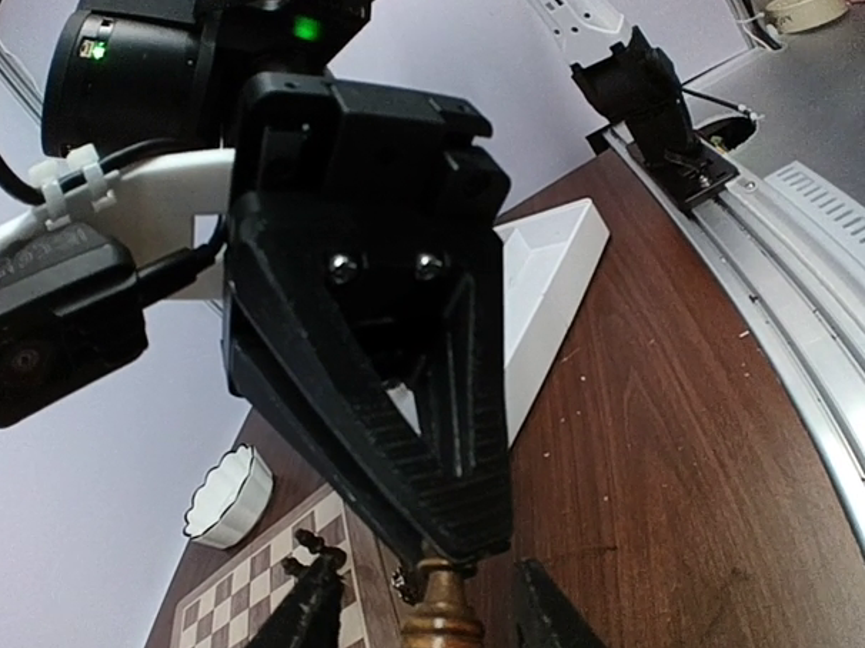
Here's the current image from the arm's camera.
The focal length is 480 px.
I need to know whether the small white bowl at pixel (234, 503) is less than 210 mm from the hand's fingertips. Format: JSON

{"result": false}

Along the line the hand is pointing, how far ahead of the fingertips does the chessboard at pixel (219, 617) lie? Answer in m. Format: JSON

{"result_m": 0.156}

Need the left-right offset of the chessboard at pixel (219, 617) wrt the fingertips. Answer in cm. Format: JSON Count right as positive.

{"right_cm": -18.8}

